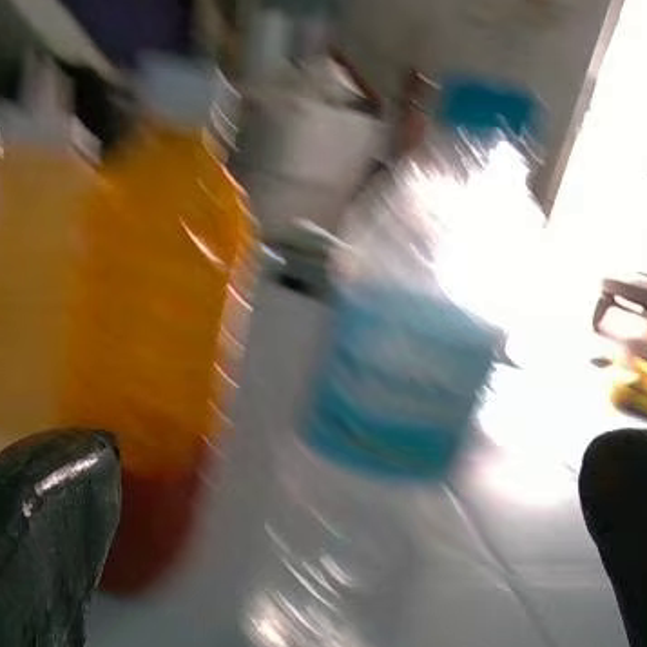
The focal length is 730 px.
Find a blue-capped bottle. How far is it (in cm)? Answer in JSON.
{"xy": [435, 240], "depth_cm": 20.8}
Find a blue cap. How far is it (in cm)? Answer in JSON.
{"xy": [472, 104], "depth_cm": 21.2}
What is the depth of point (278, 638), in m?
0.286
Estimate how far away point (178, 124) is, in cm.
24.2
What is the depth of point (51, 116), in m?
0.294
